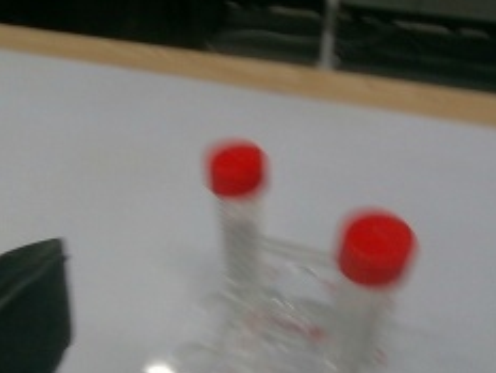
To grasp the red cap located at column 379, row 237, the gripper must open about 2cm.
